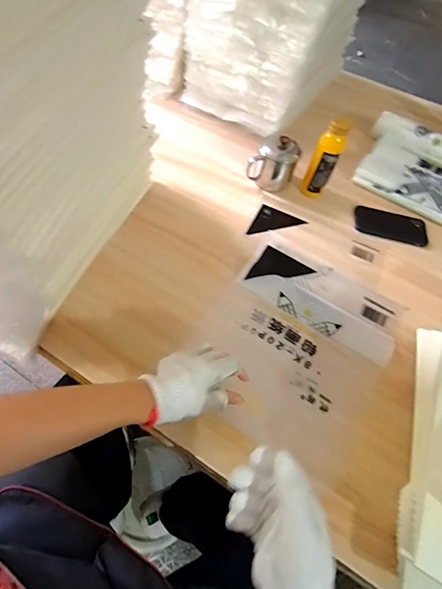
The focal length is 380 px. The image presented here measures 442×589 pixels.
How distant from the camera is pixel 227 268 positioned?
0.682 metres

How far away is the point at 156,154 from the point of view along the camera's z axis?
78.6 cm

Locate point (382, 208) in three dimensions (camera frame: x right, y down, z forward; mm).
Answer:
(337, -185, 813)

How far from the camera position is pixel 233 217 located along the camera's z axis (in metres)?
0.757

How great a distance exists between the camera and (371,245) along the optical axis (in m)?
0.766

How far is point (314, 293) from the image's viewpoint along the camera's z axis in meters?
0.685

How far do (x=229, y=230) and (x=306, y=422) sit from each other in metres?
0.362

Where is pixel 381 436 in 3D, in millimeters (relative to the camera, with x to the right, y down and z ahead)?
(222, 195, 578)

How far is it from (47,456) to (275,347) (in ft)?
1.196

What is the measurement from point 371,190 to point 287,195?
18.0 cm

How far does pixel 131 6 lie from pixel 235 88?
45.4 centimetres

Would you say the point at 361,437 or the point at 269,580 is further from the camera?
the point at 361,437

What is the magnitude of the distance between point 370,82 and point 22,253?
107.5 centimetres

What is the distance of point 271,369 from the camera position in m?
0.609

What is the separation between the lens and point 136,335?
0.601 meters

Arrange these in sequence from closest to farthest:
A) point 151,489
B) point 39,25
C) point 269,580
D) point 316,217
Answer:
point 39,25 → point 269,580 → point 316,217 → point 151,489

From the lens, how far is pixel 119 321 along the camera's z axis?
60.5 centimetres

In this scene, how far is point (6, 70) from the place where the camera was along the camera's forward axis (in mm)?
280

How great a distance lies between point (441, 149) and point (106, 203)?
77.2 cm

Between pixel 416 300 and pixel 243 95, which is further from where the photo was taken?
pixel 243 95

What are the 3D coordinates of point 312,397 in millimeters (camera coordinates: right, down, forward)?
(133, 150, 598)

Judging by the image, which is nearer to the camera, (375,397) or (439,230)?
(375,397)

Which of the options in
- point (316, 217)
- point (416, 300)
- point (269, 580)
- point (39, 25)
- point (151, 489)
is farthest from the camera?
point (151, 489)
